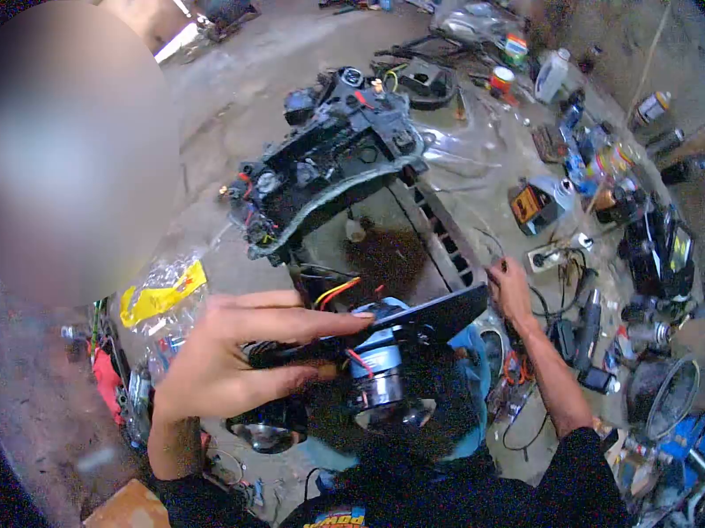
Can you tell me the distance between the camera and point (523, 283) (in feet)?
1.679

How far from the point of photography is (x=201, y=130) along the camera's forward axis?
873 mm

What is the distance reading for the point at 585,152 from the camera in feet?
1.768

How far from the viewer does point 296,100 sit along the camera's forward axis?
0.759 m

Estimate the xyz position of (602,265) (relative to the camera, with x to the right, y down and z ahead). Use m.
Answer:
(0.749, 0.005, 0.552)

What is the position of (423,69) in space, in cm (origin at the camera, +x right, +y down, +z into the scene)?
(19.7, -57.7, 62.7)

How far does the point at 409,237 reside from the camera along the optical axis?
378mm

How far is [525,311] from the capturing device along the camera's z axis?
0.476 m

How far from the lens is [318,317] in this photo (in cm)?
16.2

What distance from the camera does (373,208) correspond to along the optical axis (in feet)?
1.301

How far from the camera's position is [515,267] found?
1.731ft

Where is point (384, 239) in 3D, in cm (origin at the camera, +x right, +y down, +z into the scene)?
(4.6, -3.4, 38.1)
